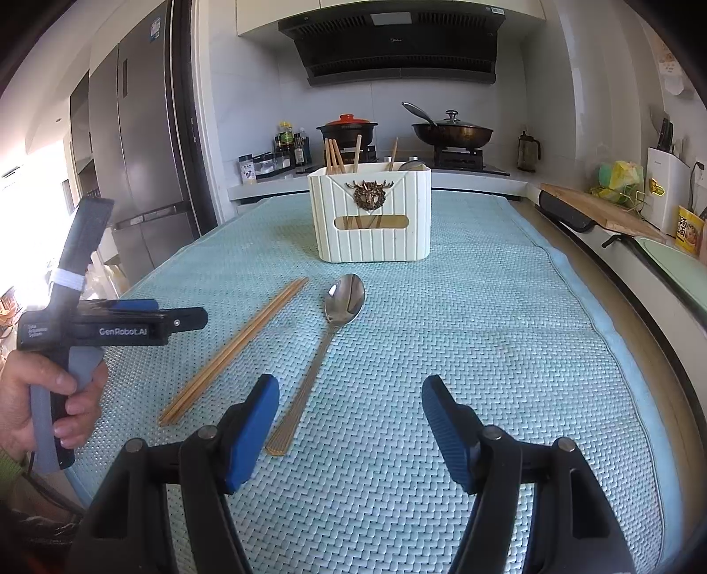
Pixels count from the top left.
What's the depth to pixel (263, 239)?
499 millimeters.
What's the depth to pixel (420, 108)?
1008 millimeters.
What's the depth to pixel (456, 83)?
880 millimeters.
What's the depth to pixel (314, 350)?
236 millimeters.
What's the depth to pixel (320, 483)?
137 millimeters.
